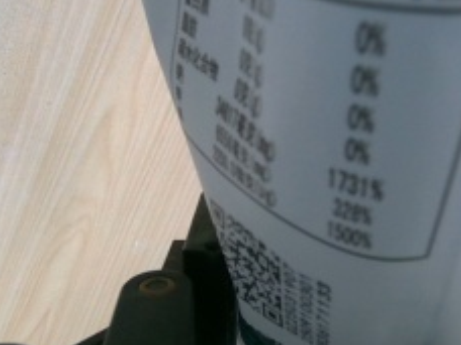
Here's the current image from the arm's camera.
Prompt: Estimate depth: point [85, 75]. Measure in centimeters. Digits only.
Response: 23.3

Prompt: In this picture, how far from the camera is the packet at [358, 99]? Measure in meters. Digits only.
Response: 0.045

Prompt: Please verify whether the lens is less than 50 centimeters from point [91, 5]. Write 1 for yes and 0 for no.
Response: 1

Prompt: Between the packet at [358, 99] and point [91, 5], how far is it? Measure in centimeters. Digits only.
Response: 20.0

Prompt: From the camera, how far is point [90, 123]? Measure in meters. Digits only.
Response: 0.254

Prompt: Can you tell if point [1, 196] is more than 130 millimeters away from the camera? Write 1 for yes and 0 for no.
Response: 1

